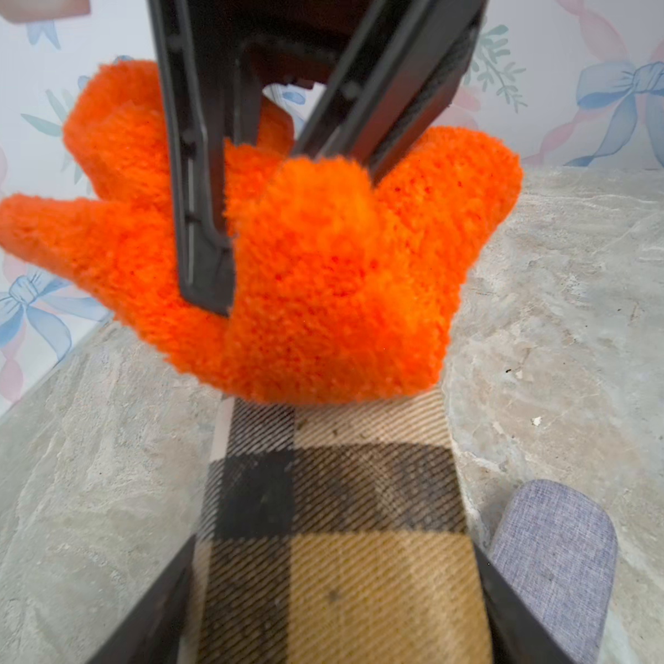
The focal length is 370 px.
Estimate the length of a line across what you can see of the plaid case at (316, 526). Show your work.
True size ≈ 5.6 cm
Opposite edges: (200, 526), (465, 526)
Size in the image = 465 - 200 = 265 px
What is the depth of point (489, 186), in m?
0.087
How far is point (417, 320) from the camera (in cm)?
7.3
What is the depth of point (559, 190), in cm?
46.5
